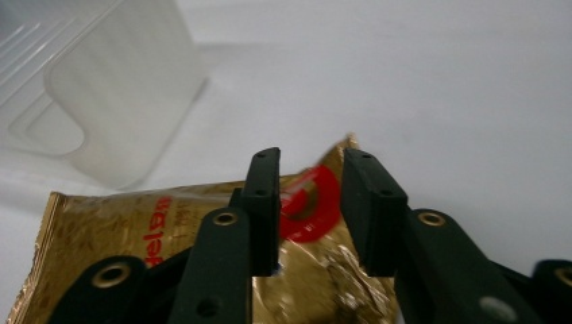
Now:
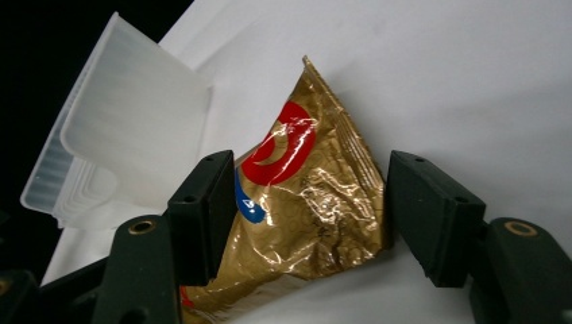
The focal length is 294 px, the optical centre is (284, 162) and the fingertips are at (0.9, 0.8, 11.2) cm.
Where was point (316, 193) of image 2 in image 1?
[337, 270]
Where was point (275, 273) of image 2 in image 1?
out of view
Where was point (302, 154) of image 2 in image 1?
[327, 225]
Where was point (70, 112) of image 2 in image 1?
[69, 46]
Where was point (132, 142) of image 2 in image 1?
[115, 103]
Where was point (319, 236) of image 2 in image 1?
[335, 314]
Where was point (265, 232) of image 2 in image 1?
[277, 287]
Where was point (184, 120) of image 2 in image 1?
[171, 102]
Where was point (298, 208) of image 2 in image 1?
[317, 277]
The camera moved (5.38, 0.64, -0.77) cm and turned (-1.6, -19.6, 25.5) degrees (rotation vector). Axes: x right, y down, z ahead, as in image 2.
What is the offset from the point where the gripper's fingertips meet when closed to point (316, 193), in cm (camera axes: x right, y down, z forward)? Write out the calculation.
Match in image 1: (337, 270)
Lens distortion: small
Without the rotation = (337, 270) rotated by (1.6, 19.6, -25.5) degrees = (497, 215)
Disparity in x = 497 − 316 = 181 px
Pixels from centre = 497 − 284 = 213 px
Depth = (focal length × move right − pixels from centre × move ahead) / disparity = (294 × 5.38 − 213 × (-0.77)) / 181 = (1581.72 − (-164.01)) / 181 = 1745.73 / 181 = 9.6 cm
Right of the camera = (x − centre x) × depth / focal length = (316 − 284) × 9.6 / 294 = 1.0 cm
Down from the camera = (y − centre y) × depth / focal length = (193 − 162) × 9.6 / 294 = 1.0 cm
From the fingertips = (right, down, depth) − fingertips = (1.0, 1.0, 9.6) − (0.9, 0.8, 11.2) = (0.1, 0.2, -1.6) cm
Would the fingertips close on that exact spot? yes
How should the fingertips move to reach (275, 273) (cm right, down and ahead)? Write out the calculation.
Match in image 1: out of view, so can't triangulate
Depth ≈ 9.7 cm
Right of the camera = (x − centre x) × depth / focal length = (275 − 284) × 9.7 / 294 = -0.3 cm
Down from the camera = (y − centre y) × depth / focal length = (273 − 162) × 9.7 / 294 = 3.7 cm
From the fingertips = (right, down, depth) − fingertips = (-0.3, 3.7, 9.7) − (0.9, 0.8, 11.2) = (-1.2, 2.9, -1.5) cm
Would the fingertips close on that exact spot? no
